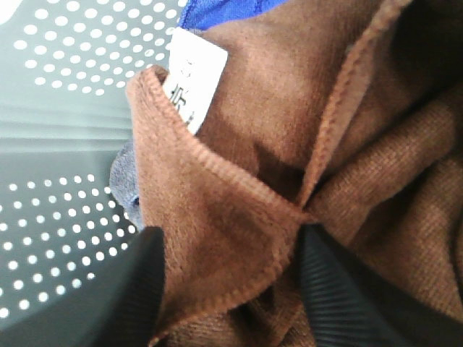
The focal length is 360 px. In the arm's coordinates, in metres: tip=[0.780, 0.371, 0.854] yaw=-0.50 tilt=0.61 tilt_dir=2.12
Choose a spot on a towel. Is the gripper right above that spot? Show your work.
Towel: at (246, 173)
Where the gripper would land: (230, 251)
Gap right in the picture ≈ 0.007 m
Gap up in the picture ≈ 0.028 m
Picture right, in the arm's axes = (cos(yaw), sin(yaw)) = (cos(-0.50), sin(-0.50)) = (0.878, -0.479)
Picture up, in the arm's axes = (-sin(yaw), cos(yaw)) = (0.479, 0.878)
Move = gap right × picture right + gap up × picture up = 0.007 × (0.878, -0.479) + 0.028 × (0.479, 0.878) = (0.020, 0.021) m
Target = tip + move = (0.780, 0.371) + (0.020, 0.021) = (0.800, 0.392) m
Length of the move = √(0.020² + 0.021²) = 0.029 m
Lined up (within 0.02 m)? 0.029 ≥ 0.02, so no
